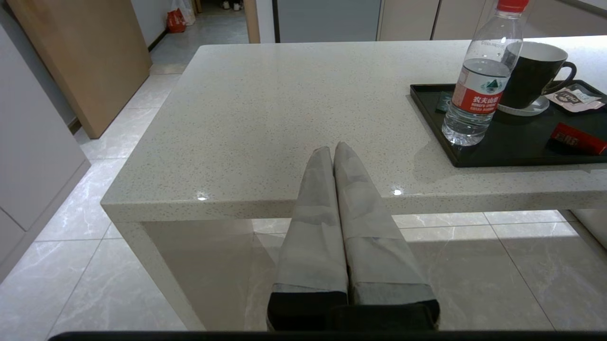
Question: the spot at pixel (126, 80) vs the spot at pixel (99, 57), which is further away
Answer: the spot at pixel (126, 80)

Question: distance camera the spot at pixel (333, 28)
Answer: 2.02m

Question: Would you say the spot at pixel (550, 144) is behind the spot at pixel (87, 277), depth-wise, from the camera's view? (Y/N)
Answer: N

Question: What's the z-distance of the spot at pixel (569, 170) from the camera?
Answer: 0.47m

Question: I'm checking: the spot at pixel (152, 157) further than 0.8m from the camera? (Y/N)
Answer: N

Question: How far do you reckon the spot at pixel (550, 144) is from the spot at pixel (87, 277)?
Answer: 1.70m

